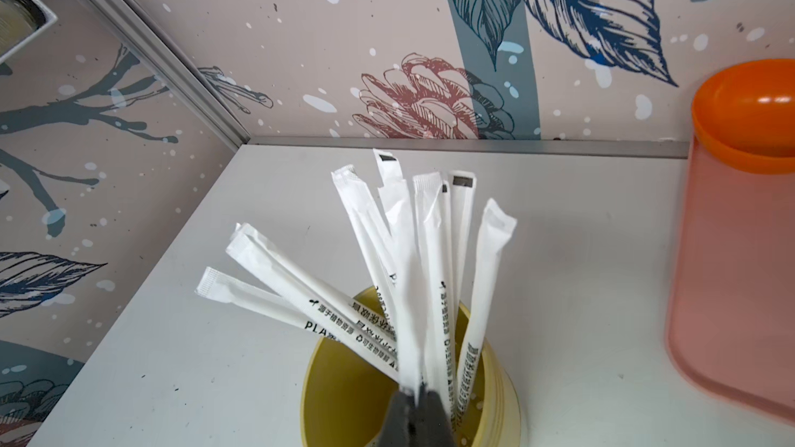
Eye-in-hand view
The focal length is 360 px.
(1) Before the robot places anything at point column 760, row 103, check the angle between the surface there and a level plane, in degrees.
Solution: 40
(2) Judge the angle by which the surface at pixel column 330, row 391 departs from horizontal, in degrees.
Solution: 79
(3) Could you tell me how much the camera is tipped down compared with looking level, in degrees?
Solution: 48
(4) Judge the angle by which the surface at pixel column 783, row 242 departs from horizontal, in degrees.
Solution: 3
